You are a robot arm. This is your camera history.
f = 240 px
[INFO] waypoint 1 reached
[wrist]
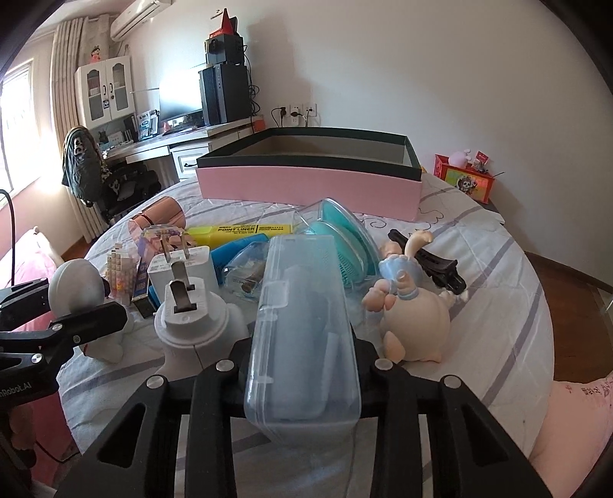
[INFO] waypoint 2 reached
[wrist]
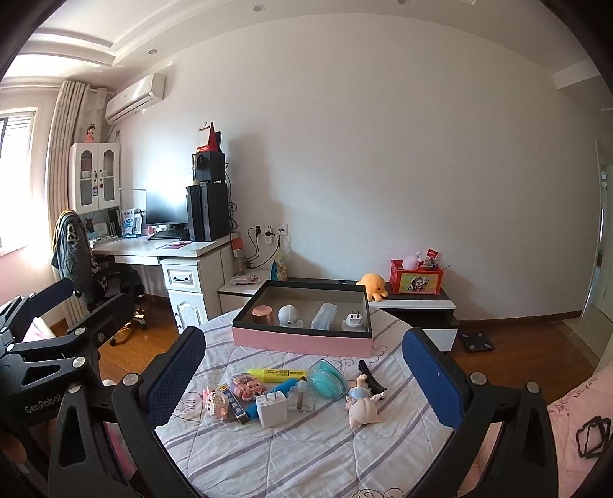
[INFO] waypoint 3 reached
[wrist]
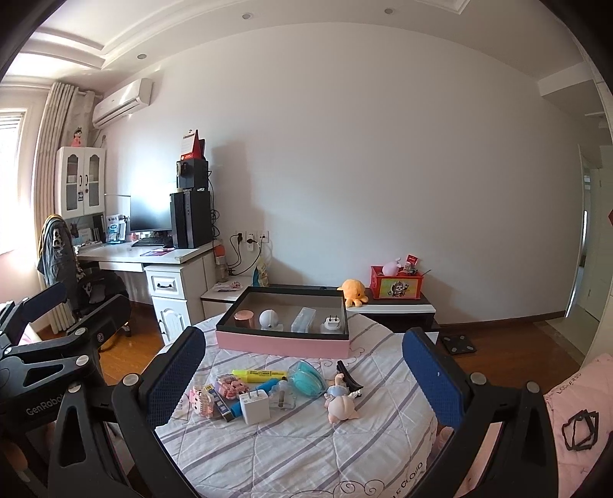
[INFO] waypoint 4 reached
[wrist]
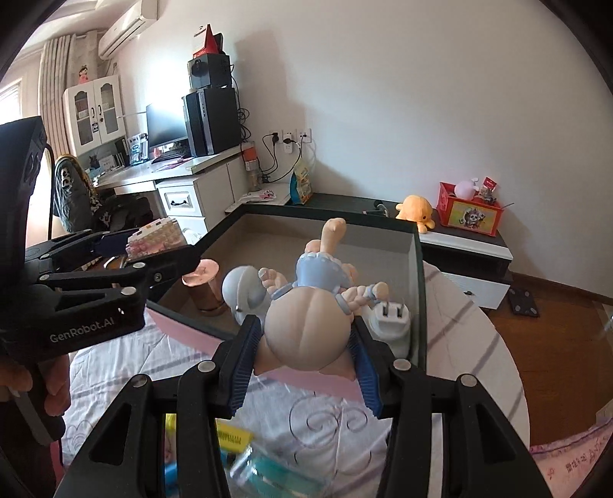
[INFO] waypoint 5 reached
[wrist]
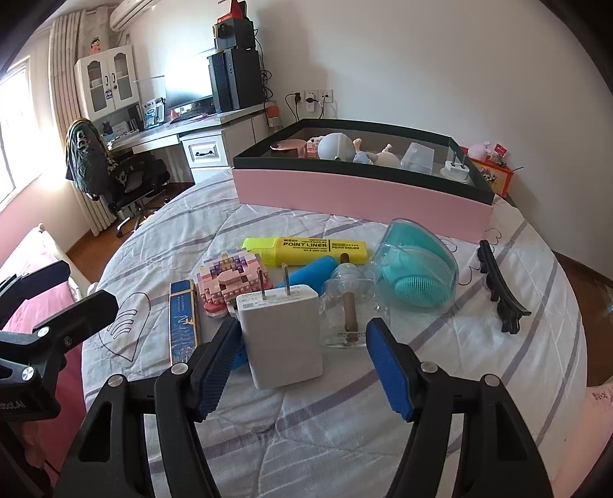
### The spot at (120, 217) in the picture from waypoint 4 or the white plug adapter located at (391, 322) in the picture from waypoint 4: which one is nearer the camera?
the white plug adapter located at (391, 322) in the picture from waypoint 4

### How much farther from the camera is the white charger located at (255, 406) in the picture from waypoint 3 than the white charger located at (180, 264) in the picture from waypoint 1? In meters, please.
0.177 metres

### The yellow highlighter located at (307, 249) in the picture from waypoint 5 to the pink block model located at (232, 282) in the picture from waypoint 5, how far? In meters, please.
0.064 metres

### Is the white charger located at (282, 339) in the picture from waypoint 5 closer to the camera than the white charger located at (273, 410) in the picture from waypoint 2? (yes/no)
yes

